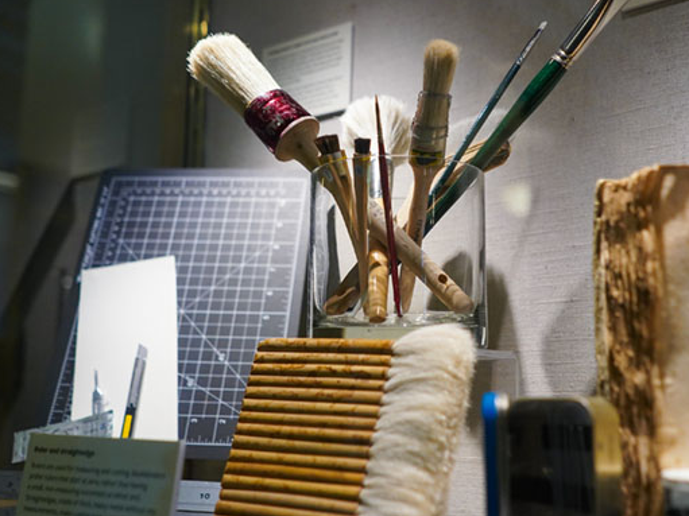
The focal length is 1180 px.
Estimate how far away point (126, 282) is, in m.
1.021
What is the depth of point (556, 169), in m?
0.949
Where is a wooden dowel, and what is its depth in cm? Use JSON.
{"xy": [293, 487], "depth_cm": 70.3}
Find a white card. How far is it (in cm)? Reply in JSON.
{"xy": [119, 338], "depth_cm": 99.6}
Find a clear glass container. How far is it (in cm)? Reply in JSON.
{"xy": [428, 262], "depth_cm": 81.6}
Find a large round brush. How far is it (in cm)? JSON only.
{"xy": [428, 140], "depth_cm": 82.7}
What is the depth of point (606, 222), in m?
0.716
